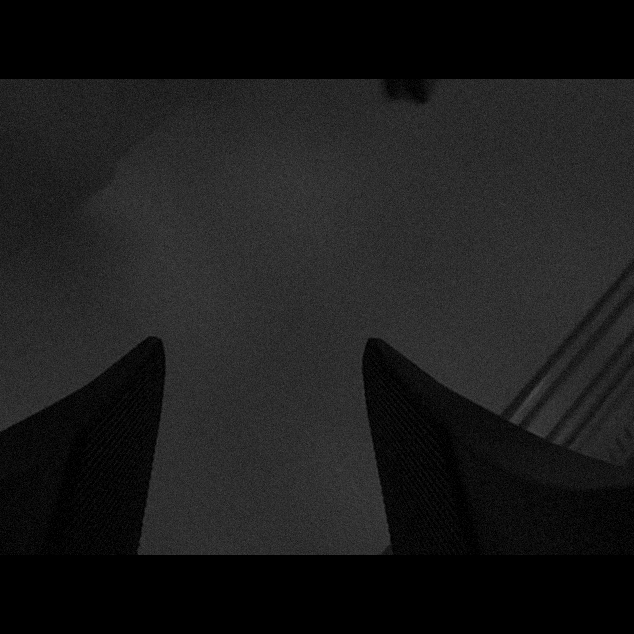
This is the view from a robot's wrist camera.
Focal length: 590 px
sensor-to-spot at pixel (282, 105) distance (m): 0.269
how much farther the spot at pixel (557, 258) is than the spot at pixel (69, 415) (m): 0.298
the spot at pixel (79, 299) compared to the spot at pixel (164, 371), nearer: spot at pixel (164, 371)
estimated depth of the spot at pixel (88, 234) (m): 0.240
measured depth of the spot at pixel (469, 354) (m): 0.370
